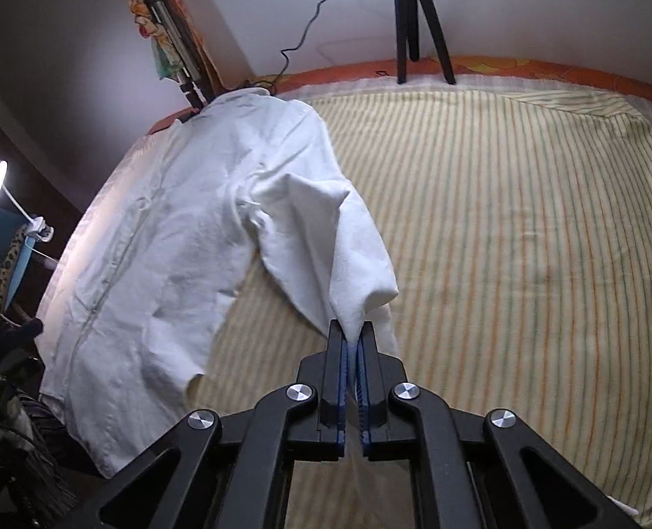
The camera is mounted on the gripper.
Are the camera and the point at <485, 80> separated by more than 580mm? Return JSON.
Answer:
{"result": false}
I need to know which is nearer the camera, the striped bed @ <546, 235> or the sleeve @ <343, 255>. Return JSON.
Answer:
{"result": "sleeve"}
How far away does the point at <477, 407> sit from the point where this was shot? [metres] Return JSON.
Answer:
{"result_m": 0.167}
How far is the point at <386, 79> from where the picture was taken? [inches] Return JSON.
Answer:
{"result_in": 15.2}
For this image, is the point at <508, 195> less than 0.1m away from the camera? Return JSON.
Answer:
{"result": false}
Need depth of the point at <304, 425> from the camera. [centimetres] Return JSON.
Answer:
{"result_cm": 7.3}
